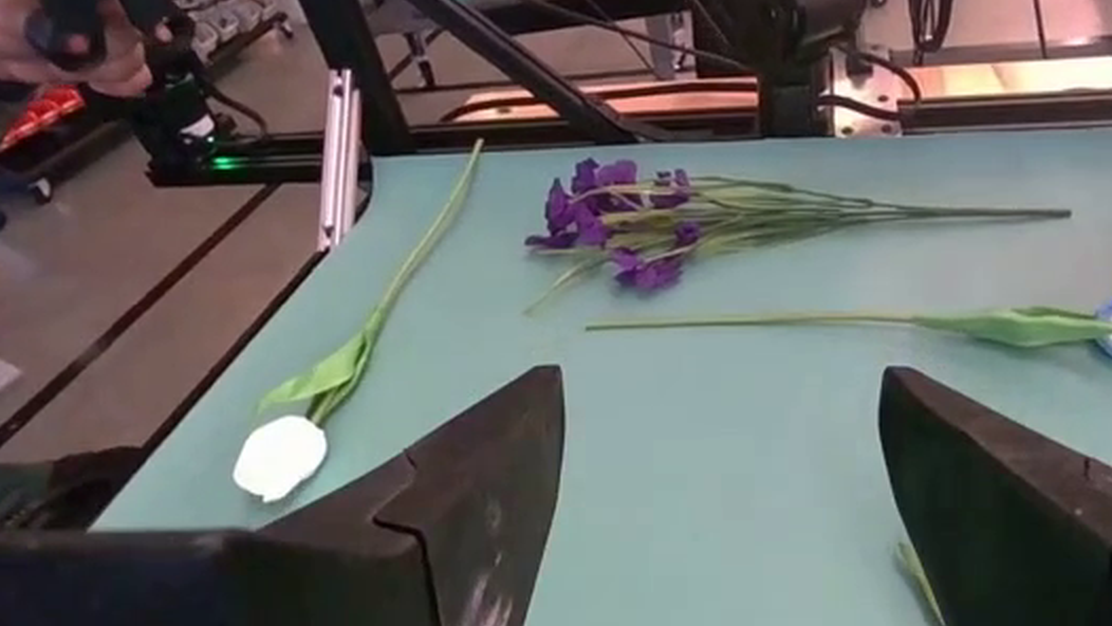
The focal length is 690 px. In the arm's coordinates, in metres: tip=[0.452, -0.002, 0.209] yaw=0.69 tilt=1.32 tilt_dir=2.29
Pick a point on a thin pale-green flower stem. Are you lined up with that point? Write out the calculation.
Thin pale-green flower stem: pixel (814, 318)
Spot straight below the gripper: below the picture
Error right in the picture ≈ 0.057 m
Error up in the picture ≈ 0.247 m
Picture right, in the arm's axes = (cos(yaw), sin(yaw)) = (cos(0.69), sin(0.69)) = (0.771, 0.637)
Picture up, in the arm's axes = (-sin(yaw), cos(yaw)) = (-0.637, 0.771)
Move = error right · picture right + error up · picture up = 0.057 · (0.771, 0.637) + 0.247 · (-0.637, 0.771) = (-0.113, 0.227) m
Goal = tip + move = (0.452, -0.002) + (-0.113, 0.227) = (0.339, 0.225) m
Length of the move = √((-0.113)² + 0.227²) = 0.254 m
Lined up (within 0.02 m)? 0.254 ≥ 0.02, so no
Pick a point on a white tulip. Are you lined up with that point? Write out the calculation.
White tulip: pixel (284, 449)
Spot straight below the gripper: below the picture
Error right in the picture ≈ -0.236 m
Error up in the picture ≈ 0.168 m
Picture right, in the arm's axes = (cos(yaw), sin(yaw)) = (cos(0.69), sin(0.69)) = (0.771, 0.637)
Picture up, in the arm's axes = (-sin(yaw), cos(yaw)) = (-0.637, 0.771)
Move = error right · picture right + error up · picture up = -0.236 · (0.771, 0.637) + 0.168 · (-0.637, 0.771) = (-0.289, -0.021) m
Goal = tip + move = (0.452, -0.002) + (-0.289, -0.021) = (0.163, -0.023) m
Length of the move = √((-0.289)² + (-0.021)²) = 0.290 m
Lined up (within 0.02 m)? 0.290 ≥ 0.02, so no
